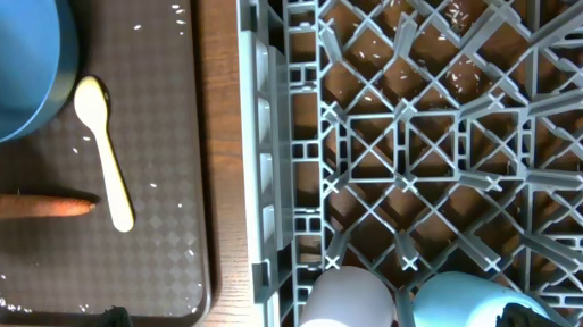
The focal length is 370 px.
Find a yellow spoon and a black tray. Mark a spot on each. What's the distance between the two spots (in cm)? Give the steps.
Yellow spoon: pixel (90, 103), depth ≈ 36.7 cm
Black tray: pixel (65, 268), depth ≈ 40.6 cm
Difference in the image plane ≈ 18.0 cm
Depth difference = 40.6 - 36.7 = 3.9 cm
Straight-line distance = √(difference in the image plane² + depth difference²) = √(18.0² + 3.9²) = 18.4 cm
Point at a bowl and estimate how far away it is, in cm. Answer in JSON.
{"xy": [11, 38], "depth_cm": 37.9}
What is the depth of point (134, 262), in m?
0.389
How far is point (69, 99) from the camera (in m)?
0.377
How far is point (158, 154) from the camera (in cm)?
36.9
